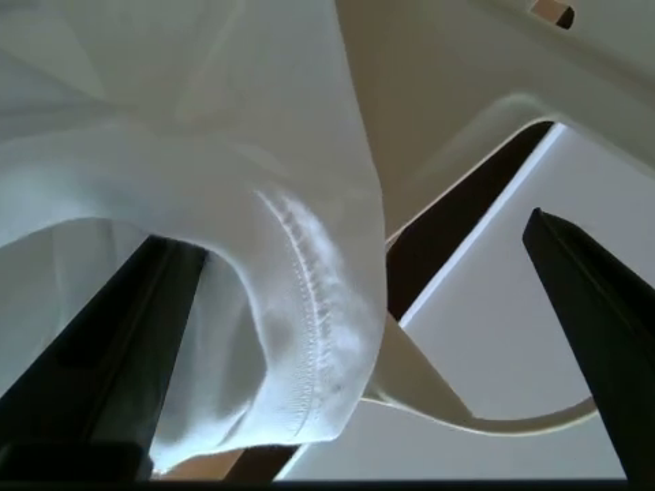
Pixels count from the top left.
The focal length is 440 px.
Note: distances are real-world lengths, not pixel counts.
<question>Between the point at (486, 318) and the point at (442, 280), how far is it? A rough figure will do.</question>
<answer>Roughly 9 cm.</answer>
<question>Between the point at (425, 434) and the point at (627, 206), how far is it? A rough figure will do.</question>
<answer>Roughly 39 cm.</answer>
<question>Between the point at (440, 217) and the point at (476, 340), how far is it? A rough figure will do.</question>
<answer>Roughly 18 cm.</answer>
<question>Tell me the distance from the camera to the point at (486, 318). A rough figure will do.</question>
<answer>Roughly 59 cm.</answer>
